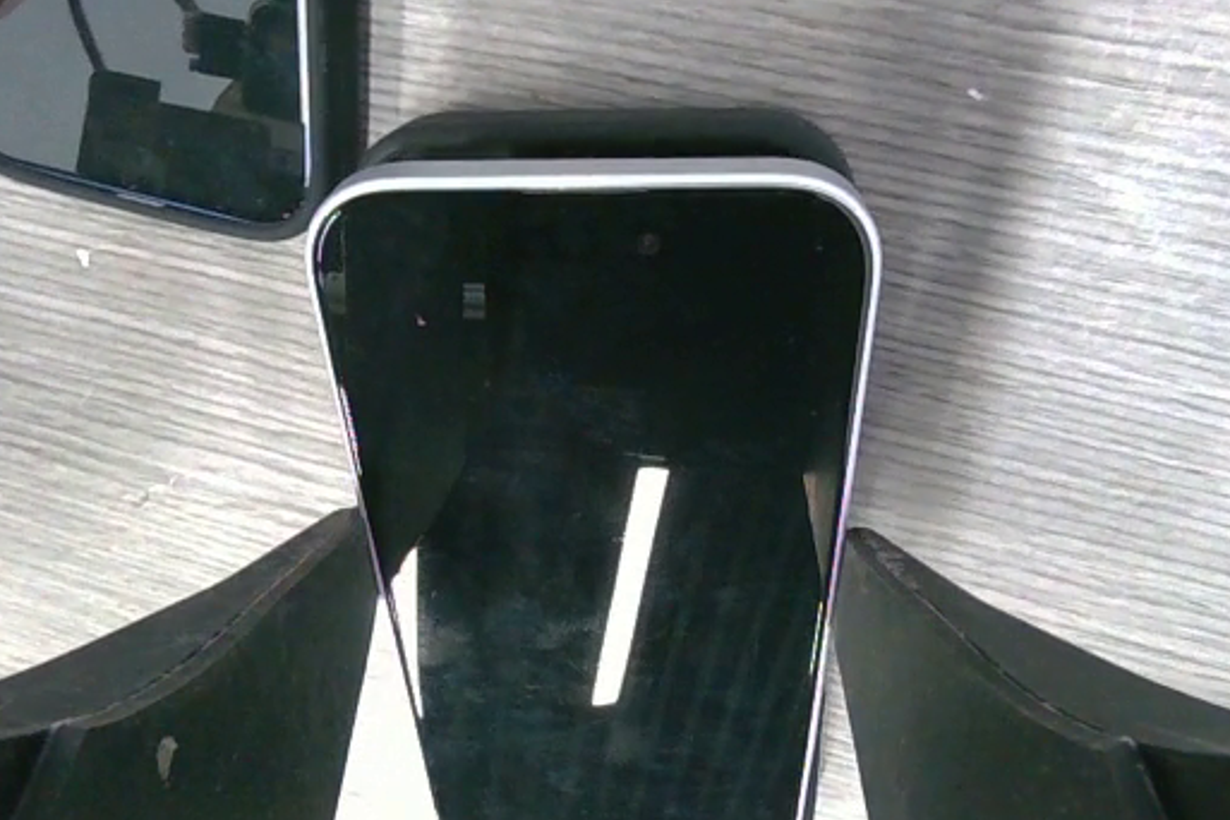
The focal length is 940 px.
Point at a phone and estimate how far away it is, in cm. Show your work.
Pixel: (598, 511)
Edge pixels: (358, 496), (849, 496)
Apparent size = 849 - 358 = 491 px
Physical size ~ 6.9 cm
Distance = focal length * physical size / apparent size = 940 * 6.9 / 491 = 13.2 cm
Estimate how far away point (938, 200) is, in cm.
13.3
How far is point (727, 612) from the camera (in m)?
0.14
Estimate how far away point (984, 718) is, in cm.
8.7
